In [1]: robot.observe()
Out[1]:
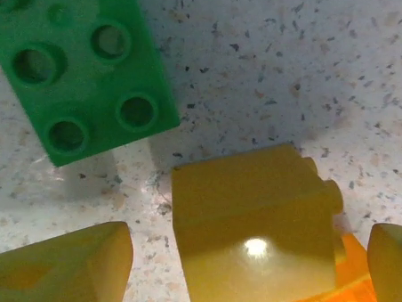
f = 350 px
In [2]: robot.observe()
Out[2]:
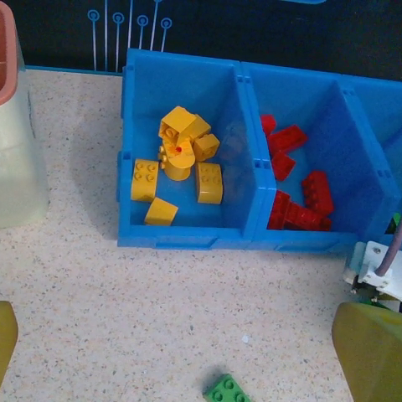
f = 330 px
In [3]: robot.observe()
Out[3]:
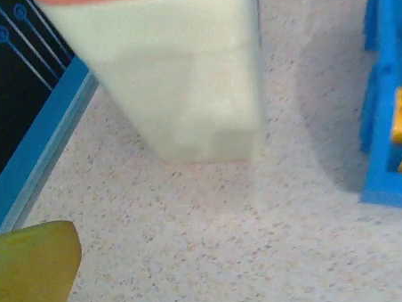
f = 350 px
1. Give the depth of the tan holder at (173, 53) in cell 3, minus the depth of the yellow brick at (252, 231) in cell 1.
135 mm
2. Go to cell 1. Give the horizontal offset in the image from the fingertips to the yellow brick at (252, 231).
Right by 1 mm
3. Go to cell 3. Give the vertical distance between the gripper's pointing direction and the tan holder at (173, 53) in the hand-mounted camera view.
Up by 8 mm
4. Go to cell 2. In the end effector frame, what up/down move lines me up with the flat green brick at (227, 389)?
Down by 244 mm
